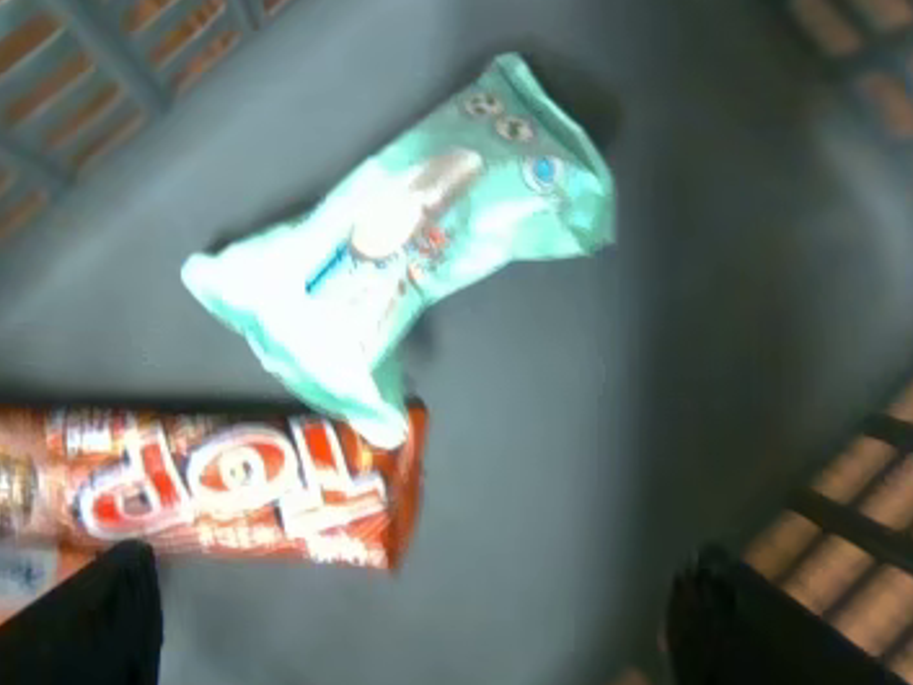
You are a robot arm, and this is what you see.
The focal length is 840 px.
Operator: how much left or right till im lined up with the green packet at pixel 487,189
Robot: 2.1 cm to the right.
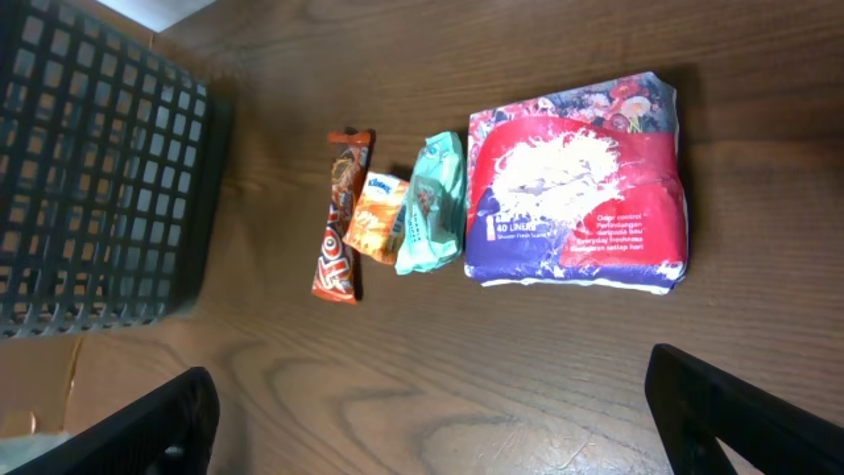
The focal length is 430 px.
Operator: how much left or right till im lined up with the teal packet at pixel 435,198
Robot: 1.2 cm to the right.
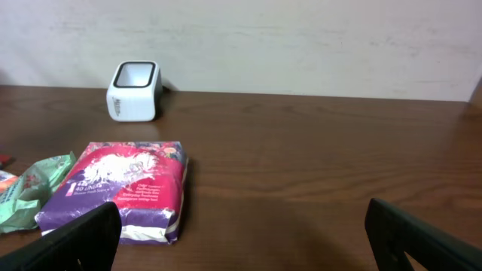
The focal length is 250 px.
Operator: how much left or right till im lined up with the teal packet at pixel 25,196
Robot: 22.5 cm to the left.
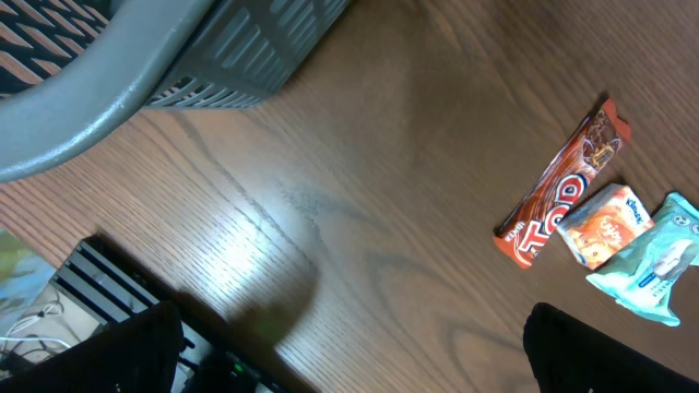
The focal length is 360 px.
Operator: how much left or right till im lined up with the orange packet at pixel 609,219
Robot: 24.5 cm to the right.
